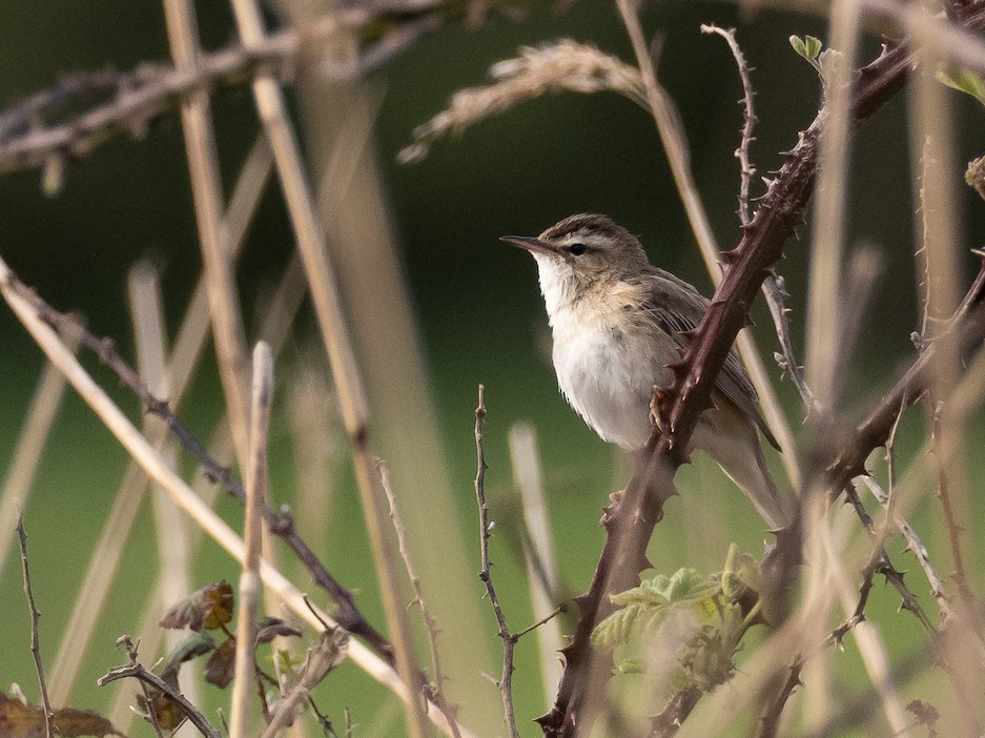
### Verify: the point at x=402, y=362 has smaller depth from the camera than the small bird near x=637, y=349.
yes

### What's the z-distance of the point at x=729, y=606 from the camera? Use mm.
approximately 353 millimeters

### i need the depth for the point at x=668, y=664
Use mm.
approximately 352 millimeters

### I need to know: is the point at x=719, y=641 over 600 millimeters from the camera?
no

